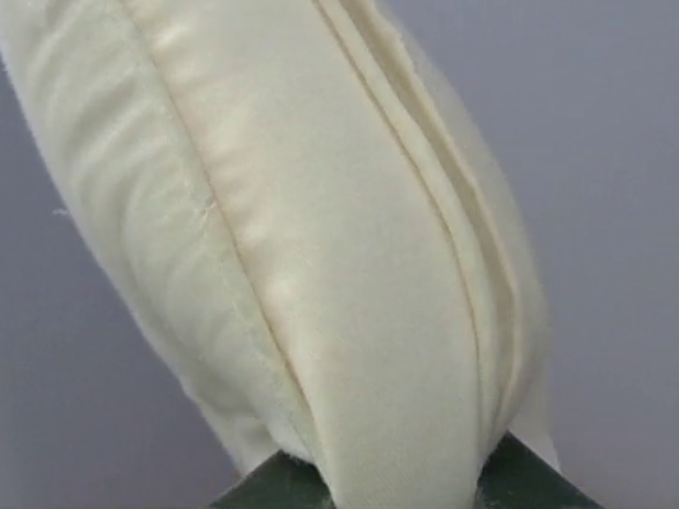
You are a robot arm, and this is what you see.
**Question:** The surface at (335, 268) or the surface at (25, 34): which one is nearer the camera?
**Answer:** the surface at (335, 268)

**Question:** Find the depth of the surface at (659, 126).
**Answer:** 44.0 centimeters

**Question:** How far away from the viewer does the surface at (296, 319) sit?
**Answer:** 9.2 centimeters

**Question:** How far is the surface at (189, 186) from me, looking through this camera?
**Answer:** 10.1 centimeters

